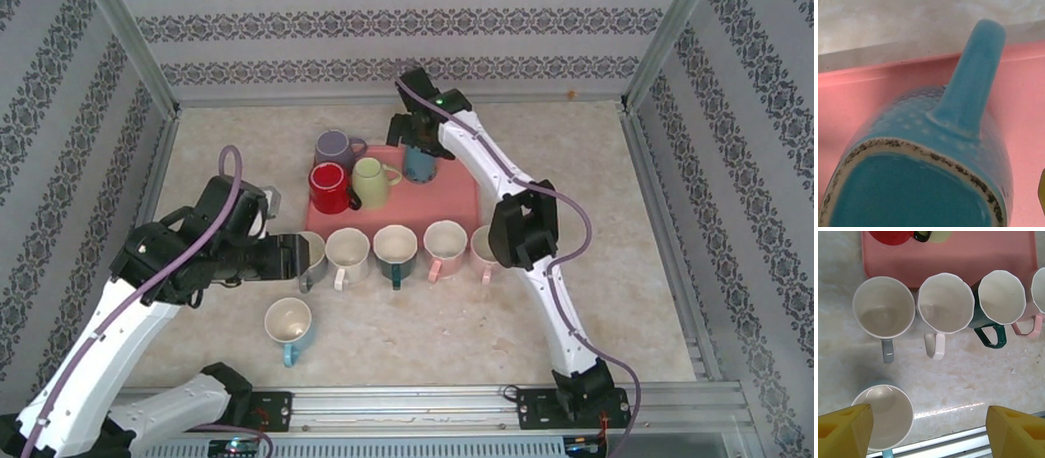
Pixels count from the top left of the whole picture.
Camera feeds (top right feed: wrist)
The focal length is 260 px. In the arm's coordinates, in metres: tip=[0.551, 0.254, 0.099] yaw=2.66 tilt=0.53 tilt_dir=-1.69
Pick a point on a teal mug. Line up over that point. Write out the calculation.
Teal mug: at (923, 186)
Where the gripper would land: (912, 181)
Offset right in the image ~ 0.008 m
Offset up in the image ~ 0.006 m
Image right, in the arm's axes = (cos(yaw), sin(yaw)) = (cos(2.66), sin(2.66)) = (-0.886, 0.463)
Image up, in the arm's axes = (-sin(yaw), cos(yaw)) = (-0.463, -0.886)
Move = offset right * image right + offset up * image up = 0.008 * (-0.886, 0.463) + 0.006 * (-0.463, -0.886) = (-0.010, -0.002) m
Target = tip + move = (0.551, 0.254) + (-0.010, -0.002) = (0.541, 0.252) m
Length of the move = sqrt((-0.010)**2 + (-0.002)**2) = 0.010 m
Already lined up (within 0.02 m)? 0.010 < 0.02, so yes
